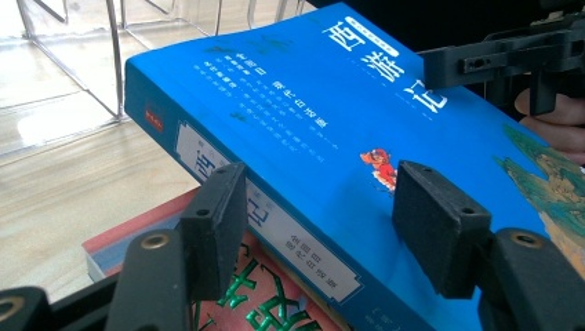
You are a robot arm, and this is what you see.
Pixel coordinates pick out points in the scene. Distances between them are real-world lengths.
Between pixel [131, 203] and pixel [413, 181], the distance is 17 cm.
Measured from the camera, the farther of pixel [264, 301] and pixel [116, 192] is pixel [116, 192].
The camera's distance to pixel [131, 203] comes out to 18 cm.
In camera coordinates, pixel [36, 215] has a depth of 16 cm.
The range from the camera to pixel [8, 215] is 15 cm.
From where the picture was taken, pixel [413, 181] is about 8 cm away.
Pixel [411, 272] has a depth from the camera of 8 cm.
